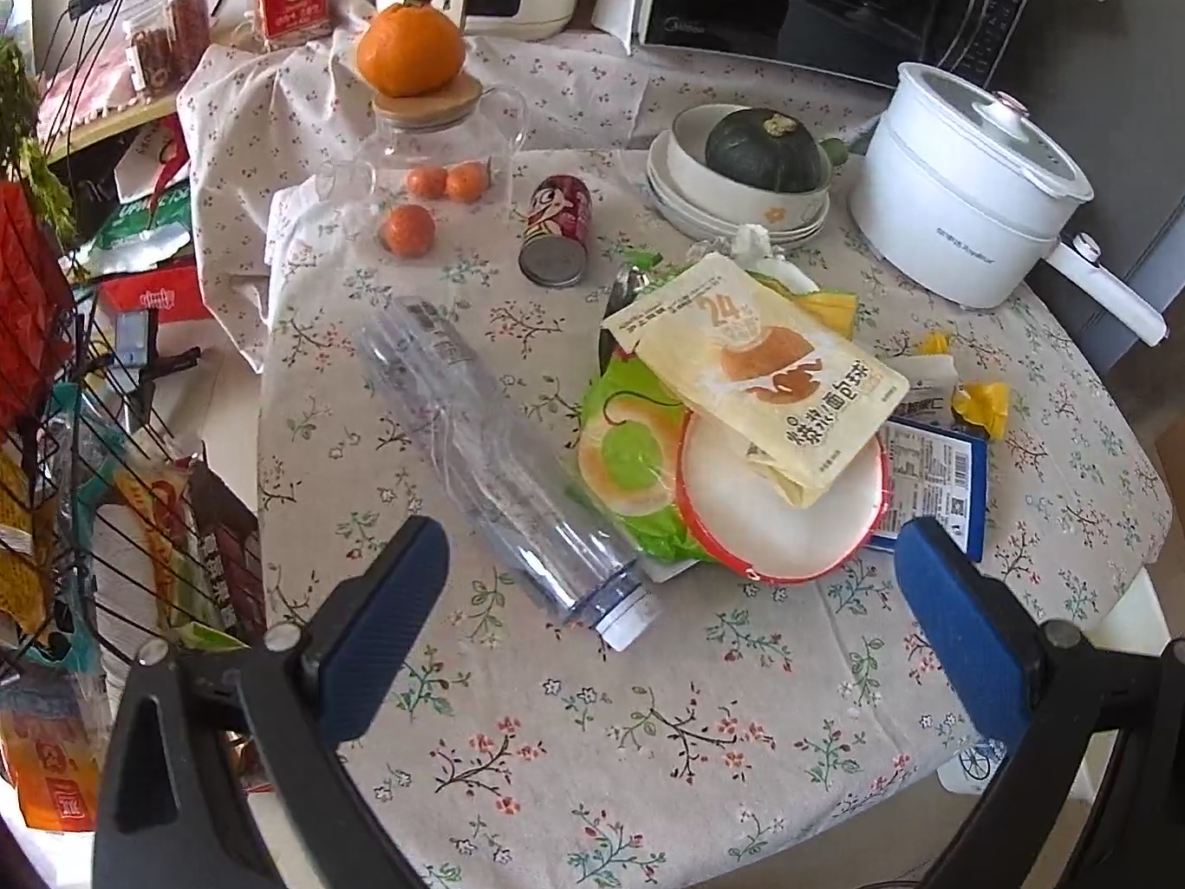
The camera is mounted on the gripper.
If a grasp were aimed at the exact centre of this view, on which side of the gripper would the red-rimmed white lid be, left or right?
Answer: right
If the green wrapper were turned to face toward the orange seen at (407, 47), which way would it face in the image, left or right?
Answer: left
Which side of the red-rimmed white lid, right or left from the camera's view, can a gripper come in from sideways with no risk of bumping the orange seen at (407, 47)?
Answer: right
